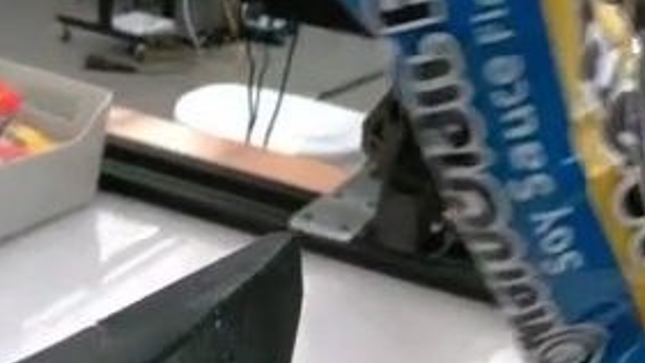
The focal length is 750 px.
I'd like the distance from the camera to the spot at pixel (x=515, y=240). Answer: Measured from the camera, the spot at pixel (x=515, y=240) is 98 mm away.
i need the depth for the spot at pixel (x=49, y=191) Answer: Along the camera's viewing axis, the spot at pixel (x=49, y=191) is 561 mm out.
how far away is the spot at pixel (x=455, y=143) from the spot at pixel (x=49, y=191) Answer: Going straight from the spot at pixel (x=49, y=191) to the spot at pixel (x=455, y=143) covers 510 mm.
